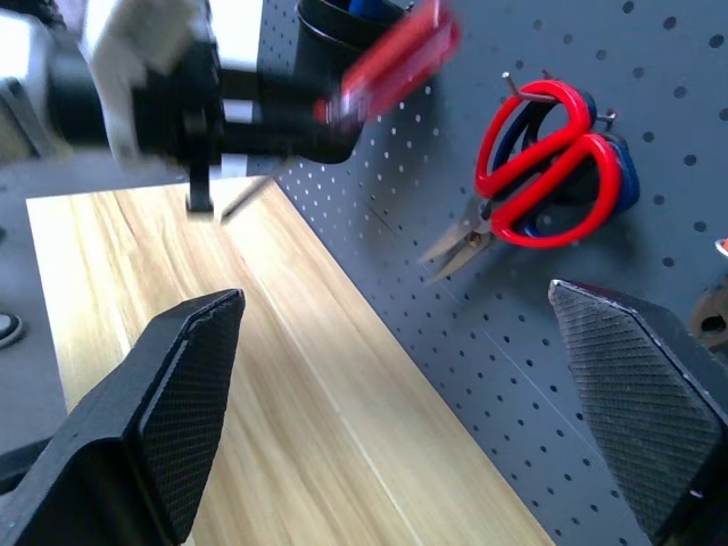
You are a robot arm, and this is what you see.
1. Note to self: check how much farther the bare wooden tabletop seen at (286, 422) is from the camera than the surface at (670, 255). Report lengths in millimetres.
124 mm
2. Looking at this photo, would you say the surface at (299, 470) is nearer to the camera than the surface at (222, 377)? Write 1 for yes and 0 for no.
0
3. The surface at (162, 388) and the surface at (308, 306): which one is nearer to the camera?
the surface at (162, 388)
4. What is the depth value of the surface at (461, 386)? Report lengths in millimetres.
418 mm
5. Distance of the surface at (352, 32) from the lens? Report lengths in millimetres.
300 mm
